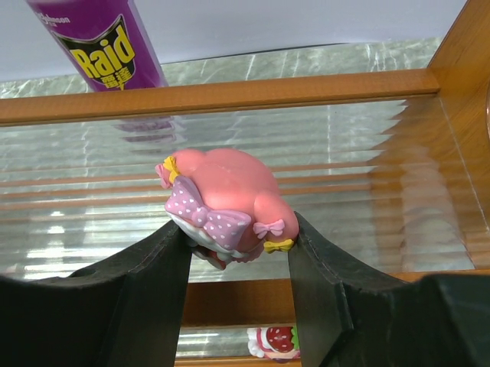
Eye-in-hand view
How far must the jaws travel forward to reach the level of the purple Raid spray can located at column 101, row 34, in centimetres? ~12.9 cm
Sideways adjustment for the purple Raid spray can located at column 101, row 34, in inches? left 3.9 in
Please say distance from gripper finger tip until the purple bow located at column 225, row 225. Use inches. ~1.6 in
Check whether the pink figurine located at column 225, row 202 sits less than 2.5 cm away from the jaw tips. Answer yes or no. no
